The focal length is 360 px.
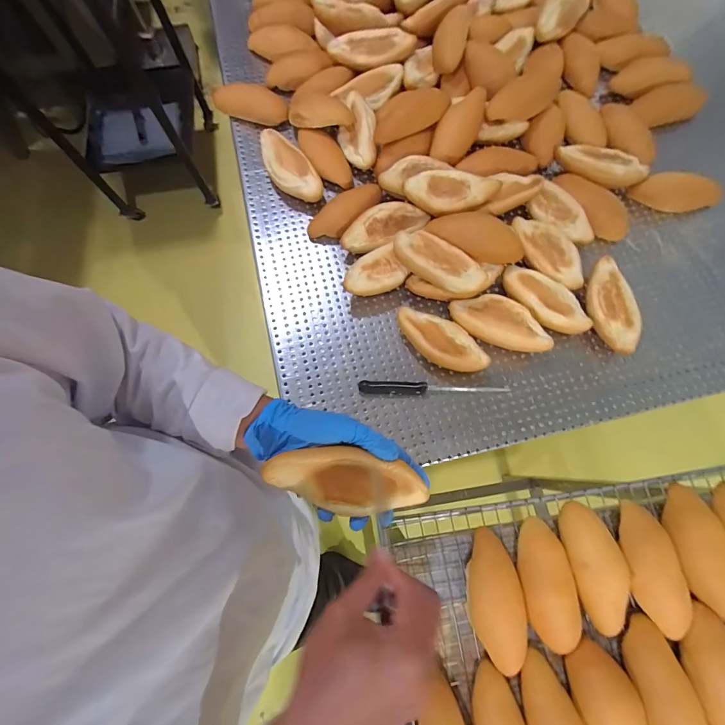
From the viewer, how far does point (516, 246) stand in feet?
1.758

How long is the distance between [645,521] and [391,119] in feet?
2.294

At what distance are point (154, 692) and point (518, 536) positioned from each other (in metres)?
0.404

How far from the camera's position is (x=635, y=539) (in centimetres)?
45.1

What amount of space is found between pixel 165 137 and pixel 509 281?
1.551 meters

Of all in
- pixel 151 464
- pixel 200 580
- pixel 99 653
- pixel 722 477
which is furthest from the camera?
pixel 722 477

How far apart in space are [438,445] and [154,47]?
2272 mm

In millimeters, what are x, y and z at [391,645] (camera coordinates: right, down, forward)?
(19, 187, 237)

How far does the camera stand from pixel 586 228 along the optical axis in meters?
0.555

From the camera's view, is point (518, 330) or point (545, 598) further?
point (518, 330)

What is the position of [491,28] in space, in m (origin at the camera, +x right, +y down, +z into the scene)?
(0.231, -0.600, 0.644)

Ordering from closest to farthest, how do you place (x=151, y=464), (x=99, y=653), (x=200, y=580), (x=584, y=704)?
(x=99, y=653) < (x=200, y=580) < (x=151, y=464) < (x=584, y=704)

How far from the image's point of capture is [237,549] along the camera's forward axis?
1.017 feet

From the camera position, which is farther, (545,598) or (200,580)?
(545,598)

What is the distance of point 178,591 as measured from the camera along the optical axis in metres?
0.243

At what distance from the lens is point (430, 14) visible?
641 millimetres

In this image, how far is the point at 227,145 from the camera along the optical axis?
5.730 ft

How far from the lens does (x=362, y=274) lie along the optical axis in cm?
53.5

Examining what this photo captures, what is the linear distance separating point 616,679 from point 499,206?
2.090 ft

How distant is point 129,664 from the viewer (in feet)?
0.660

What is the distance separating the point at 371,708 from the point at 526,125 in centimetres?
78.6

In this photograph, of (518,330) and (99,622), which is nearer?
(99,622)

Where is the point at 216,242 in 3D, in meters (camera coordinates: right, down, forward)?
(-0.695, -0.570, 1.707)
